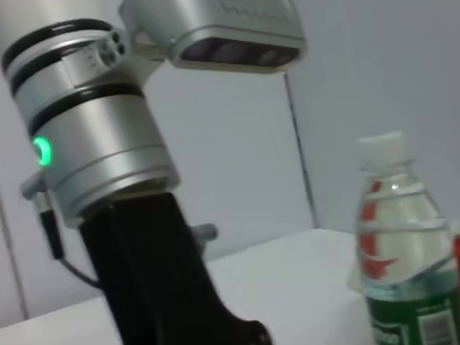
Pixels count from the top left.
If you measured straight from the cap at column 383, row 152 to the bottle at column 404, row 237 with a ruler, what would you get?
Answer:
2.0in.
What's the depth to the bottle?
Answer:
16.5in.
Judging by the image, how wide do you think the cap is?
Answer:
1.1in.
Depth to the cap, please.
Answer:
16.7in.
